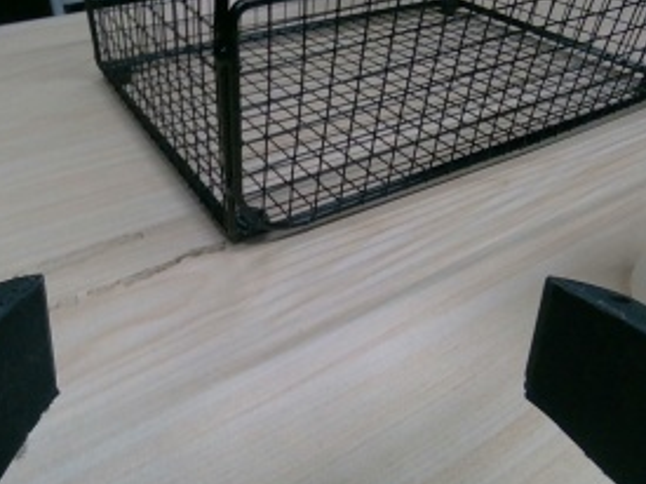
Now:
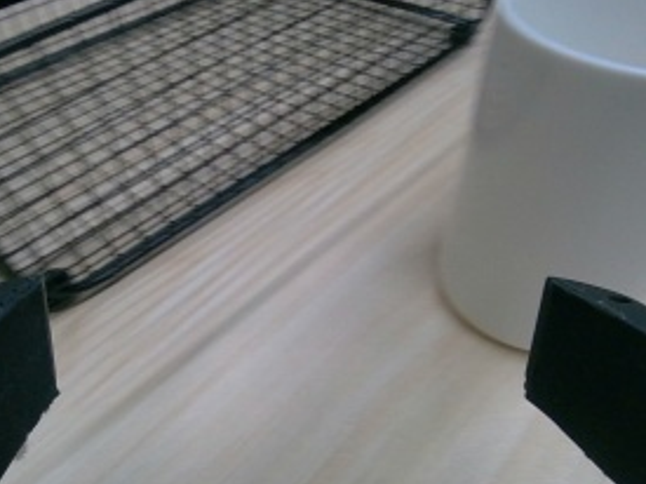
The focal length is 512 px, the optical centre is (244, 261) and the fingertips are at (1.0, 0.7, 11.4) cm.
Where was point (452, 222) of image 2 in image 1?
out of view
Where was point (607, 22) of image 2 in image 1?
out of view
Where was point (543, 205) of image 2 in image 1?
out of view
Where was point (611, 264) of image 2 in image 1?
out of view
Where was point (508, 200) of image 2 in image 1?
out of view
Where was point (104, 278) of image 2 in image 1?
[300, 223]
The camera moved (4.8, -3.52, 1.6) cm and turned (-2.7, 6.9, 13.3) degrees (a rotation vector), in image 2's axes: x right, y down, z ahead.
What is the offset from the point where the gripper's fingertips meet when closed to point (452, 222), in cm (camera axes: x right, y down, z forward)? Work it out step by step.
Same point in image 1: out of view, so can't triangulate
Depth ≈ 17.4 cm
Right of the camera = (x - centre x) · depth / focal length = (452 - 244) · 17.4 / 512 = 7.1 cm
Down from the camera = (y - centre y) · depth / focal length = (222 - 261) · 17.4 / 512 = -1.3 cm
Offset = (right, down, depth) - fingertips = (7.1, -1.3, 17.4) - (1.0, 0.7, 11.4) = (6.1, -2.0, 6.0) cm
Between the fingers? no
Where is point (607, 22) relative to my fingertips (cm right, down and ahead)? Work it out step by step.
Same point in image 1: out of view, so can't triangulate
Depth ≈ 14.6 cm
Right of the camera ≈ 10.5 cm
Down from the camera ≈ -6.9 cm
Offset = (right, down, depth) - fingertips = (10.5, -6.9, 14.6) - (1.0, 0.7, 11.4) = (9.5, -7.6, 3.2) cm
Between the fingers? no
